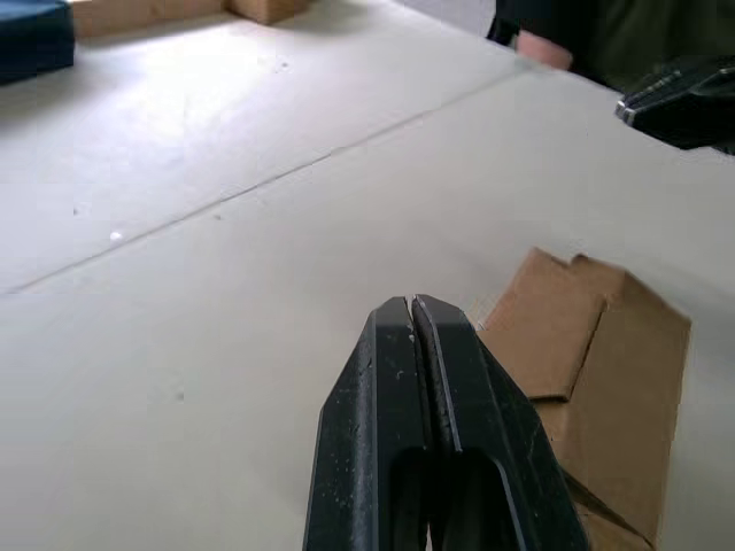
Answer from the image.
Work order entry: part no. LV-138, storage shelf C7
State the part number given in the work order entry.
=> The part number is LV-138.
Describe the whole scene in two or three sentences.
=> A pair of black gripper fingers reaches over a pale tabletop with a thin dark line running across it. A folded piece of brown cardboard lies at the right, and another black, pointed tool tip comes in from the right edge. At the top are a dark blue object, some brown pieces and part of a person in dark clothing.
Find the distance between the point at (516, 20) and the camera. Use cm. Spell it out.
=> Seventy-four centimetres.
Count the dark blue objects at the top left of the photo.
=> Just one
Which has the lower depth value, the box at (586, 378) or the point at (182, 208)?
=> The box at (586, 378).
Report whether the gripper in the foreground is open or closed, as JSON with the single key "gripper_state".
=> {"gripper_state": "closed"}
